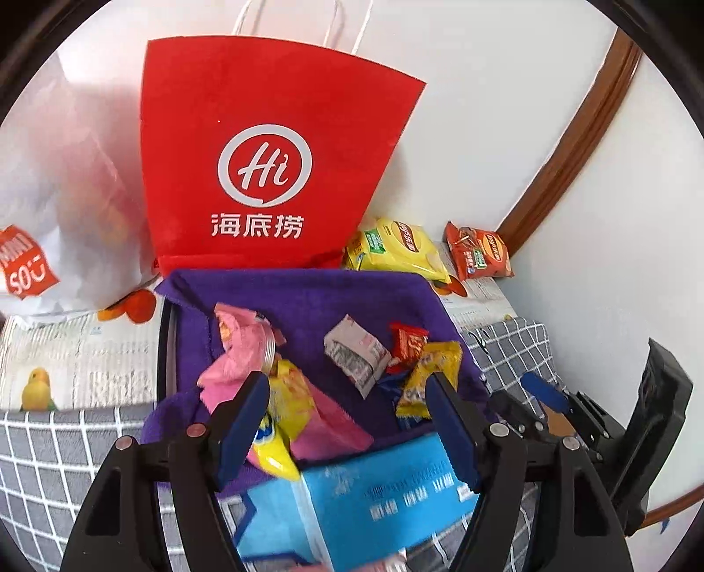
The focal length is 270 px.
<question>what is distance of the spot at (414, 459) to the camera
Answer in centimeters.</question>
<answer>18.4cm.</answer>
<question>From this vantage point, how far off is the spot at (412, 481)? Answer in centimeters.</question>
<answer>17.1cm.</answer>
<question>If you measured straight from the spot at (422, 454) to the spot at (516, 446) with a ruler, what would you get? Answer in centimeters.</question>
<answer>14.9cm.</answer>
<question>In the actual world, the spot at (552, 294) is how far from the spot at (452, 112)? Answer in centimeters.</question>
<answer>45.9cm.</answer>
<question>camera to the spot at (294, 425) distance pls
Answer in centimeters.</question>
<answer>16.2cm.</answer>
